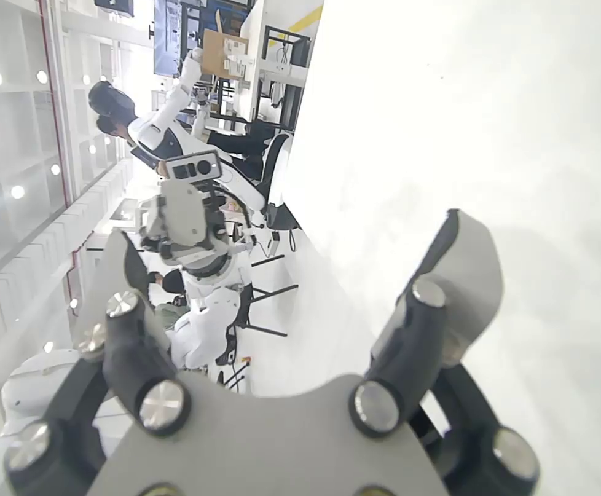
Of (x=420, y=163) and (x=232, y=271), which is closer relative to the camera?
(x=420, y=163)

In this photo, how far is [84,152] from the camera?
14.235 ft

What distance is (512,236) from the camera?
19.6cm

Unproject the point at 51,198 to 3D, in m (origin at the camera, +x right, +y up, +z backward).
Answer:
(-3.806, 0.782, -4.014)

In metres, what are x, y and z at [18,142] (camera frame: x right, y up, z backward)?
(-3.640, 1.377, -3.287)

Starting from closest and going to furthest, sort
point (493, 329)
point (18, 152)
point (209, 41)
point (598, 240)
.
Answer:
point (598, 240), point (493, 329), point (209, 41), point (18, 152)

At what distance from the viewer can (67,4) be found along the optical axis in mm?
3139

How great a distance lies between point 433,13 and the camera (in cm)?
23.9

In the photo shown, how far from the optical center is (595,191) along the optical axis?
0.502 feet

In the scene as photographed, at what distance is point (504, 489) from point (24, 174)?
203.96 inches

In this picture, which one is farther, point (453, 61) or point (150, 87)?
point (150, 87)

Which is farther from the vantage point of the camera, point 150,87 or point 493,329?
point 150,87

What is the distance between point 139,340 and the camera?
0.078m

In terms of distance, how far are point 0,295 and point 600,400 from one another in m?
4.835

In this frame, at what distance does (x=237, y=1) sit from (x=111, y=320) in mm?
4900

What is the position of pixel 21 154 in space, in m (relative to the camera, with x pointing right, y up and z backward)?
(-3.658, 1.236, -3.356)

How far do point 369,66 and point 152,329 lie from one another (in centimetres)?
39.4

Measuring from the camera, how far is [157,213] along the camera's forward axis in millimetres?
216

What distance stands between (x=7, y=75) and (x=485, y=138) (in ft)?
16.451

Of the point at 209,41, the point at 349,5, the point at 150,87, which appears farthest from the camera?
the point at 150,87

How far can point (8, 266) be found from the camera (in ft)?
10.733

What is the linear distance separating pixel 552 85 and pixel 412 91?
13.3 cm

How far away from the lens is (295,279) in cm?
243.4
